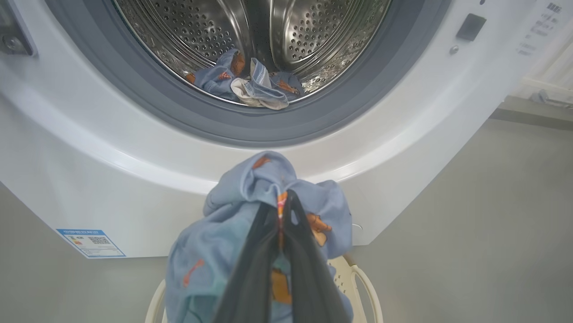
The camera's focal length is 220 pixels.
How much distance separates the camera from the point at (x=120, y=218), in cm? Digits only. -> 31.4
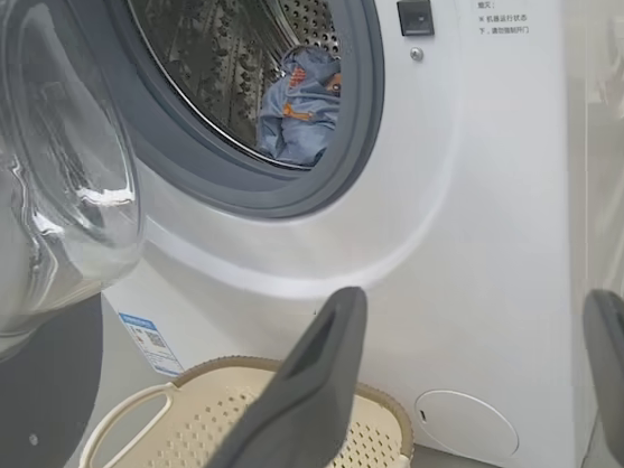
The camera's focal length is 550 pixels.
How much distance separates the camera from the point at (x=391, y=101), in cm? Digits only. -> 38.7
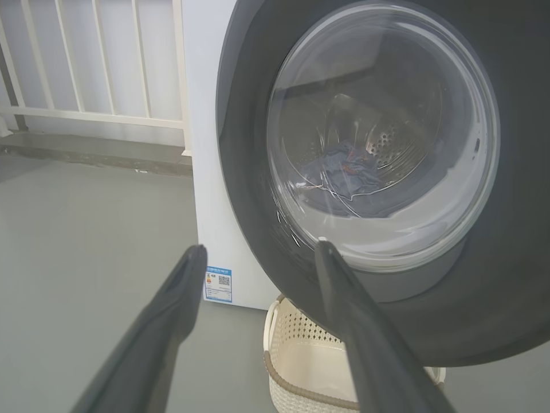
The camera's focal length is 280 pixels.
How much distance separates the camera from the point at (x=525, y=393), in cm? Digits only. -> 55.2
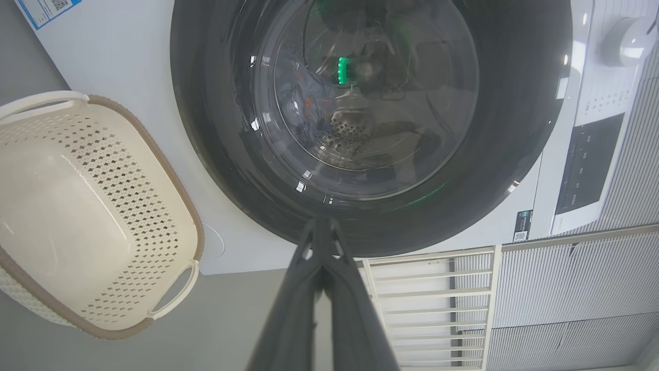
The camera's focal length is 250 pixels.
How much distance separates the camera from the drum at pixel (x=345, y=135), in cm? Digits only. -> 39.2
